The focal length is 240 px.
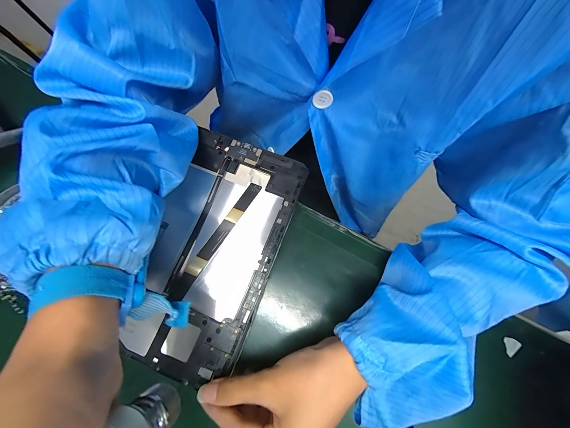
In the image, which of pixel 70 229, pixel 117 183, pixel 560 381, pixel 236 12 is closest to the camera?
pixel 70 229

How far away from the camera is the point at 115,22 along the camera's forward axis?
0.627ft

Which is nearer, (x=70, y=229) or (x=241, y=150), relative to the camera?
(x=70, y=229)

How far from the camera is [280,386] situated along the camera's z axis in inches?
7.26

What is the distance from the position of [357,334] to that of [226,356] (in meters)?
0.123

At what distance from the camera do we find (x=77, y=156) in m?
0.166

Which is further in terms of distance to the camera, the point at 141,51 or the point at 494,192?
the point at 494,192

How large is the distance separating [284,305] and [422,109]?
22.9cm

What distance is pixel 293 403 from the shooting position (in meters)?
0.179

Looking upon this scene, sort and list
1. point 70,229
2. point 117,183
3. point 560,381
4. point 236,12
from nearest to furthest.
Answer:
point 70,229 → point 117,183 → point 236,12 → point 560,381

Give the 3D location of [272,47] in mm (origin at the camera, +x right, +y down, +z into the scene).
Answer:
(-11, -147, 215)

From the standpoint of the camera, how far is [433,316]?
18.8 cm

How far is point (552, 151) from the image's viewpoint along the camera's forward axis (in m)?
0.182

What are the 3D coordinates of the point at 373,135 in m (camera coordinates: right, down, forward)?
(0.091, -0.080, 0.250)

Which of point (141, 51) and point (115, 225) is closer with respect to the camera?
point (115, 225)

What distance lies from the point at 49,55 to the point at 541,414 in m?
0.511

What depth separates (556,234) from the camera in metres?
0.207

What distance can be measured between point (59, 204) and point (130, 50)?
0.141 m

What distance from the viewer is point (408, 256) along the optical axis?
23.9 cm

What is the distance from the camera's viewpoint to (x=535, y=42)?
145mm

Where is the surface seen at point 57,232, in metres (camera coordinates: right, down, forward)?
(-0.126, 0.010, 0.136)

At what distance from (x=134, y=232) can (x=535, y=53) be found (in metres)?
0.269

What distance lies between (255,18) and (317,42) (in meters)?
0.055
